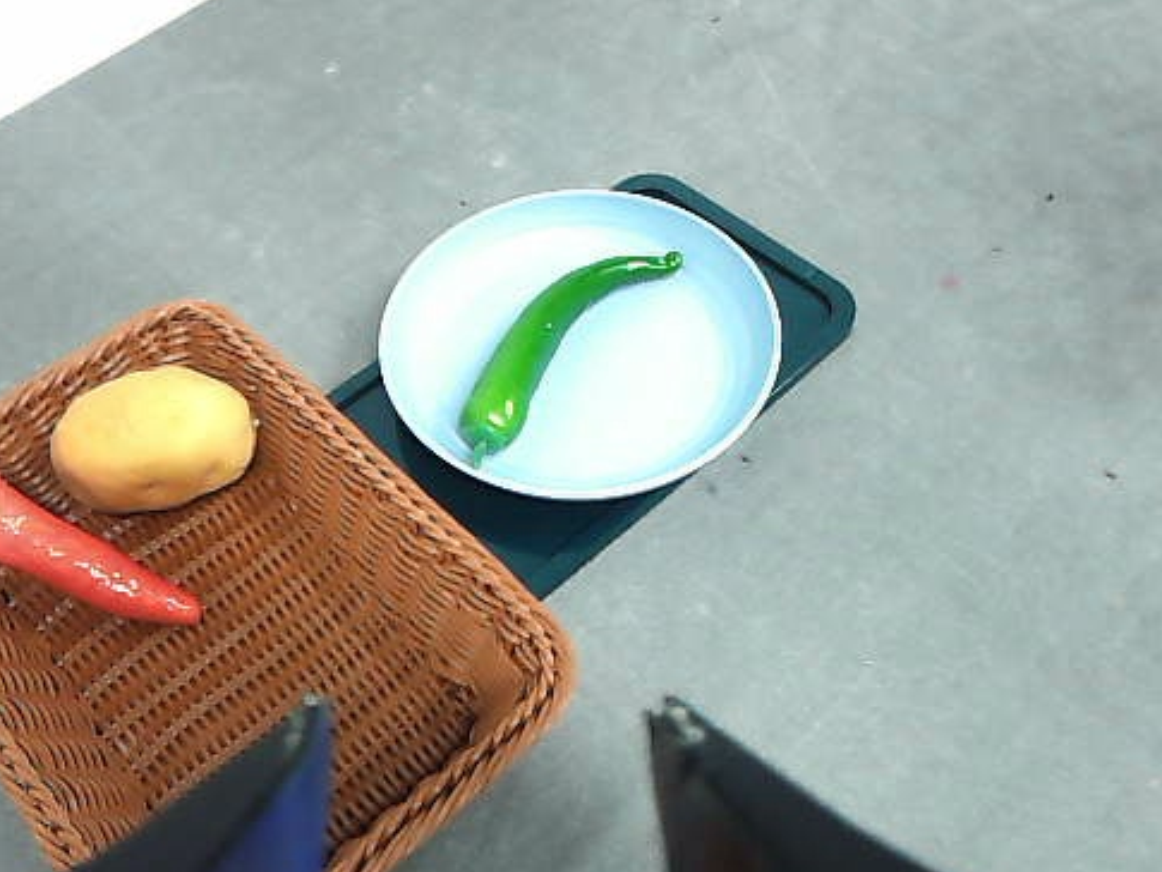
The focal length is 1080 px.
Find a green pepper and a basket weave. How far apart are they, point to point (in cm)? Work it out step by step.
Green pepper: pixel (492, 418), depth: about 52.5 cm
Basket weave: pixel (343, 588), depth: about 49.9 cm
Gap in the image plane: about 10.6 cm
Depth gap = 52.5 - 49.9 = 2.6 cm
Straight-line distance = sqrt(gap in the image plane^2 + depth gap^2) = sqrt(10.6^2 + 2.6^2) = 10.9 cm
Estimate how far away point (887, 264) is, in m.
0.593
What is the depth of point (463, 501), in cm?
53.0
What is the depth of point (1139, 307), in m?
0.562
